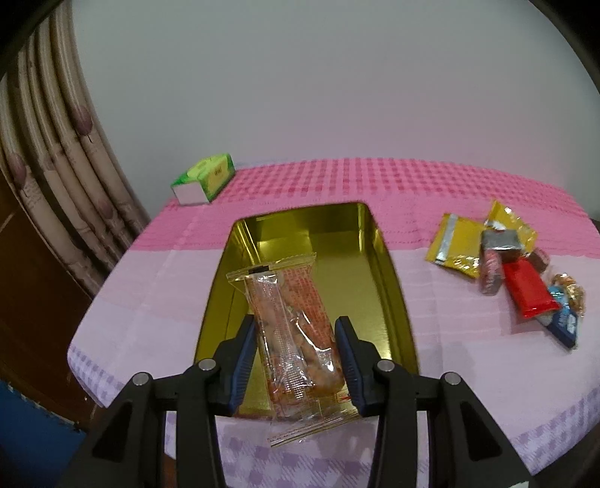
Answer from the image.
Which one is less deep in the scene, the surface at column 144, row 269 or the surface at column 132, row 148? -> the surface at column 144, row 269
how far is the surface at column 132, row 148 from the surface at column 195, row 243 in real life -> approx. 0.554 m
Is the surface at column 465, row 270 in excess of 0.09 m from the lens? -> yes
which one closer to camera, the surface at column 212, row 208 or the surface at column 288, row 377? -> the surface at column 288, row 377
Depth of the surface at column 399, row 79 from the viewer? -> approx. 0.325 m
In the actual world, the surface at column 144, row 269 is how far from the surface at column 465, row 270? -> approx. 0.493 m
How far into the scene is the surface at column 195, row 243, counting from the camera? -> approx. 0.372 m
